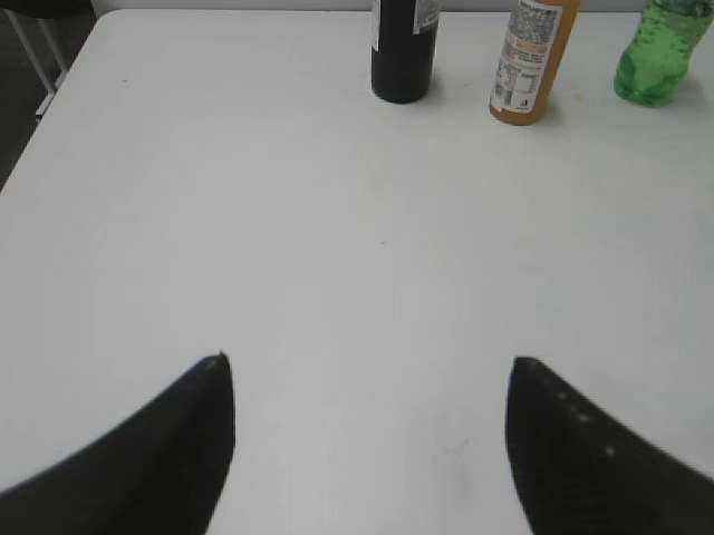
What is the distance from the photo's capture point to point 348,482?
31.9 cm

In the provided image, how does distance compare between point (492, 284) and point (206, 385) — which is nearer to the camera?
point (206, 385)

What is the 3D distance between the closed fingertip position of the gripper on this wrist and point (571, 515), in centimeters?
4.6

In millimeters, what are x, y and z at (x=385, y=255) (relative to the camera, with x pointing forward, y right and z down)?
(426, 19, 3)

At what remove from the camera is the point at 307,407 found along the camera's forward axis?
0.347 metres

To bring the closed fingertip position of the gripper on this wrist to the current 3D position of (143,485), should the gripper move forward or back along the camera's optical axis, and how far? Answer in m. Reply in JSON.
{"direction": "back", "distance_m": 0.044}

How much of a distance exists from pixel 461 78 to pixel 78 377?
17.73 inches

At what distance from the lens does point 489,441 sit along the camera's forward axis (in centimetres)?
33.5

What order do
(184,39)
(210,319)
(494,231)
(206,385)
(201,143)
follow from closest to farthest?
(206,385) → (210,319) → (494,231) → (201,143) → (184,39)

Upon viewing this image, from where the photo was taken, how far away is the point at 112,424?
0.339m

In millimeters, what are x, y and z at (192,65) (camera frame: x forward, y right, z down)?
(585, -178, -198)

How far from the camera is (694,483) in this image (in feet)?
0.239

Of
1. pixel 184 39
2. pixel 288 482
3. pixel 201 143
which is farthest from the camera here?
pixel 184 39

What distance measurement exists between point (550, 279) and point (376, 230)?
0.455 ft

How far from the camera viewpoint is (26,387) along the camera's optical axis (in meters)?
0.353

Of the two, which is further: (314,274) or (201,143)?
(201,143)

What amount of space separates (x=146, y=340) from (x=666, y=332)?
0.360m

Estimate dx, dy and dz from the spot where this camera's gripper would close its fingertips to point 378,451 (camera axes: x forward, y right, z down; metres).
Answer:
(0.210, 0.009, 0.088)

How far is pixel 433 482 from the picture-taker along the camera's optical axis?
32.0 centimetres

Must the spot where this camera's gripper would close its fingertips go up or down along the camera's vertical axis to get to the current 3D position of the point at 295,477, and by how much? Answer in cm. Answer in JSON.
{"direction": "down", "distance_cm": 9.9}

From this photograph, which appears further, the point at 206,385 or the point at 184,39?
the point at 184,39

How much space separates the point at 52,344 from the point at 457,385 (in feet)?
0.893

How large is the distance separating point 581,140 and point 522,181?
86 millimetres

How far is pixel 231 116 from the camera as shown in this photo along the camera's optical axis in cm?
53.2

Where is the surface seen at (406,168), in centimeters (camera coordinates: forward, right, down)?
(49.1, 4.1, -7.4)

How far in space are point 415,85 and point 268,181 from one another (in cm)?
18.0

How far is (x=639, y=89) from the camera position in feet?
1.759
